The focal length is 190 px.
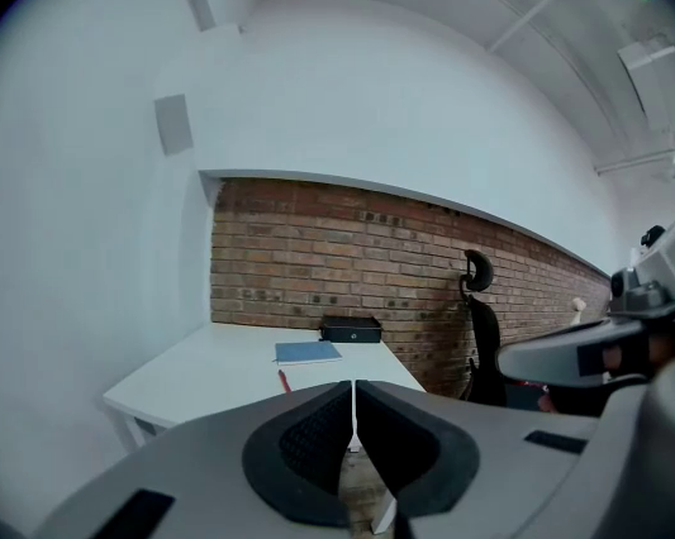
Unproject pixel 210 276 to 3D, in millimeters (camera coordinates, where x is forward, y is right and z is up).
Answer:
(816, -590, -24)

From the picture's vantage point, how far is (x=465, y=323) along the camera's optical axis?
970mm

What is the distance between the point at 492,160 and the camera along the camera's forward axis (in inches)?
32.15

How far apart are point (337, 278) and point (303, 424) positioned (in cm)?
82.6

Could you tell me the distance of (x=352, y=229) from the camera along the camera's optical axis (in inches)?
35.09

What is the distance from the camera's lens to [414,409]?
0.064 metres

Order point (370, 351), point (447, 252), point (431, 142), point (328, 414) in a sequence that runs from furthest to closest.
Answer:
point (447, 252)
point (431, 142)
point (370, 351)
point (328, 414)

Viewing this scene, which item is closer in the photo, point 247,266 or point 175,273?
point 175,273

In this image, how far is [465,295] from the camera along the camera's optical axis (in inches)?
30.00

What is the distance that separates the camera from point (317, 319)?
34.36 inches

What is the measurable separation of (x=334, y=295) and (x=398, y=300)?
0.319 m

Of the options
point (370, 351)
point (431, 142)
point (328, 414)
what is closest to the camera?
point (328, 414)

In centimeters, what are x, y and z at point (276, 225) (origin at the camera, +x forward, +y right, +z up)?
(85.2, -27.5, 19.9)

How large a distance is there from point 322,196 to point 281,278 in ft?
1.381

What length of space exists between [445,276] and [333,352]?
0.722 meters

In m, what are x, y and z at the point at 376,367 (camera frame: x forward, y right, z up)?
(0.557, 0.123, -0.313)

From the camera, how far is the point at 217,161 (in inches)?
26.22

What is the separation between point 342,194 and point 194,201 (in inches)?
25.31

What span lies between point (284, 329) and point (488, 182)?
127.9 centimetres

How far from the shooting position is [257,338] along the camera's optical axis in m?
0.705

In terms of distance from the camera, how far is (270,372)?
1.591 feet

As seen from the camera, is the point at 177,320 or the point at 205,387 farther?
the point at 177,320

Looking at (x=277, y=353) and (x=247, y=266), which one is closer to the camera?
(x=277, y=353)
